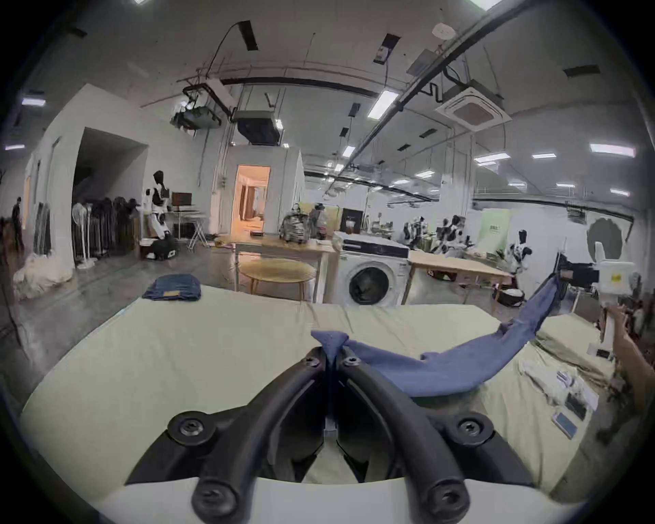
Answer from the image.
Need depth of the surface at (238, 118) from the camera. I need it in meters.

Looks like 3.785 meters.

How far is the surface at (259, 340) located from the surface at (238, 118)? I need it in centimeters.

About 554.0 centimeters.

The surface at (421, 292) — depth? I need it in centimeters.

323.2 centimeters or so.

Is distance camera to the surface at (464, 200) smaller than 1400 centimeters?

Yes

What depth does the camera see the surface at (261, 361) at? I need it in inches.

Roughly 19.6 inches.

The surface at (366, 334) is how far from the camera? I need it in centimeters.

Maybe 72.6 centimeters.

